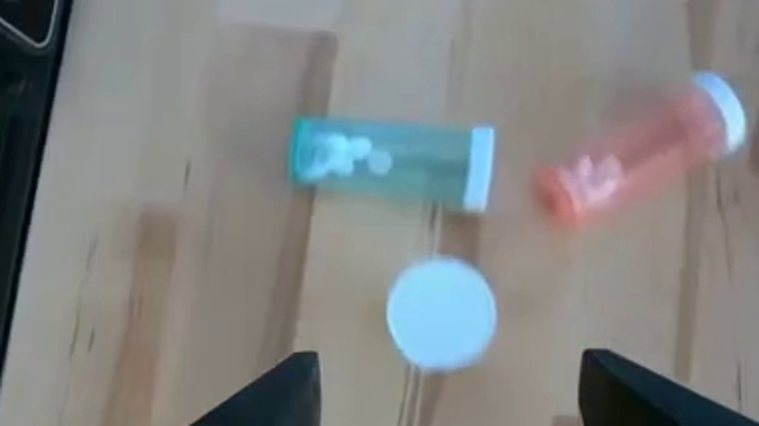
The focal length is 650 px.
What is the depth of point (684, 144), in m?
0.218
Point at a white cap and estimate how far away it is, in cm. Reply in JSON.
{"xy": [441, 305], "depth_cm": 15.6}
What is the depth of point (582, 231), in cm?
21.8
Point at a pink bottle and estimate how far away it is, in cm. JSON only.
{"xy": [690, 132], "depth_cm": 21.5}
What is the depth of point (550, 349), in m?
0.215
